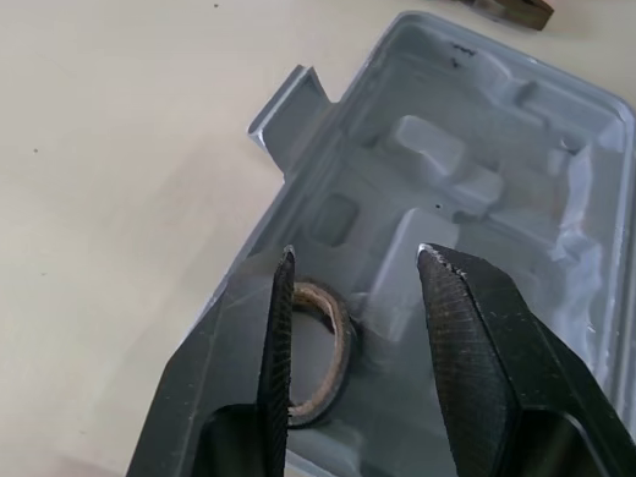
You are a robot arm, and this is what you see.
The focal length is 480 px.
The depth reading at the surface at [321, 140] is 7 inches.
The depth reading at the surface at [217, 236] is 7 inches.
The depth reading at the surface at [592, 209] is 7 inches.
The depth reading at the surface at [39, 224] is 6 inches.
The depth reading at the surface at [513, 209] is 8 inches.
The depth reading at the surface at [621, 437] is 2 inches.
